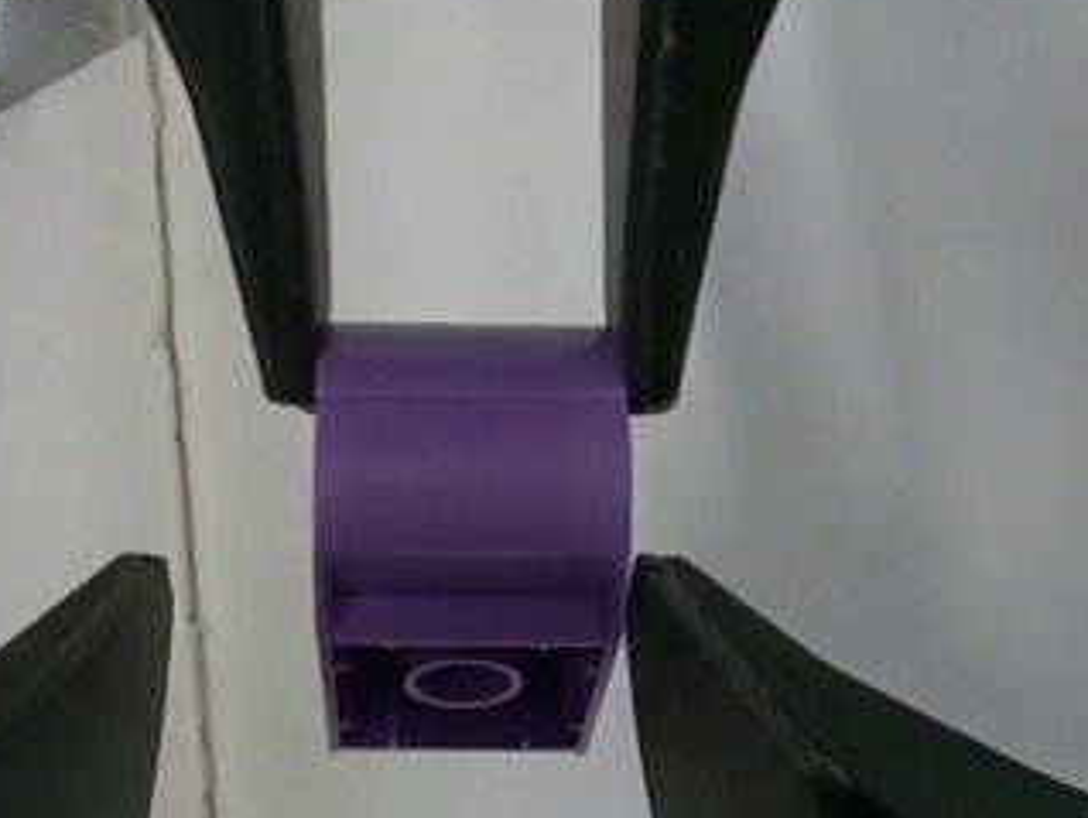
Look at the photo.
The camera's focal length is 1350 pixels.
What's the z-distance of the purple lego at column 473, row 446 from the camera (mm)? Around 135 mm.
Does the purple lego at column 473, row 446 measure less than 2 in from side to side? yes
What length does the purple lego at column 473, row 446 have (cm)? I'd guess 4.8 cm.
